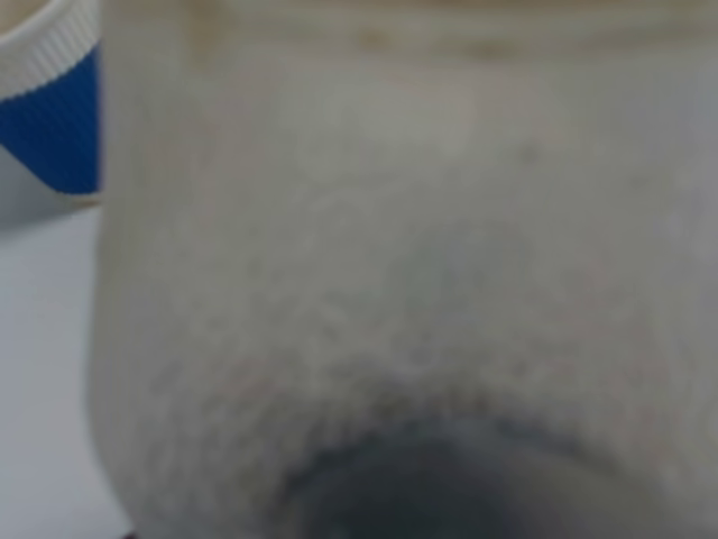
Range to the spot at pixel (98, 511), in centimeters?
21.4 cm
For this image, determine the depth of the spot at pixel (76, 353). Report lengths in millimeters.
252 mm
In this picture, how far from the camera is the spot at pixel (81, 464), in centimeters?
22.5 cm
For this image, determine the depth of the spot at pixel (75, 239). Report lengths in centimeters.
28.7 cm
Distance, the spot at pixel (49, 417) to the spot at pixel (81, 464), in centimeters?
2.4 cm
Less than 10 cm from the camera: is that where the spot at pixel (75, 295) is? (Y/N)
N
